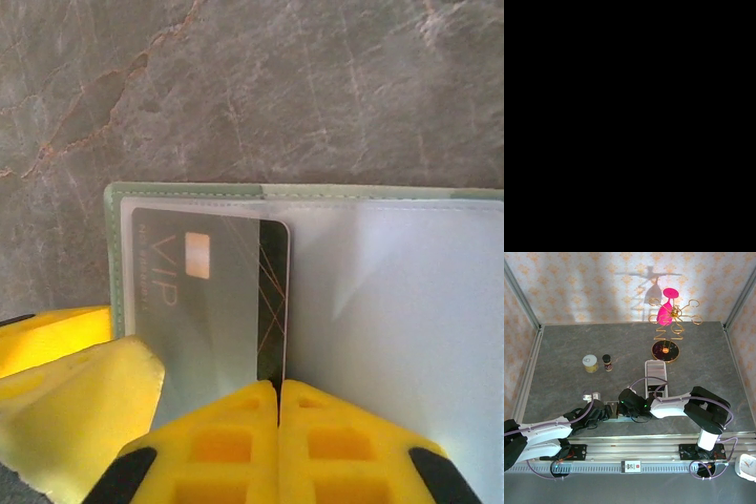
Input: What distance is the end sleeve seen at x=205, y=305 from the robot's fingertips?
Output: roughly 3.1 centimeters
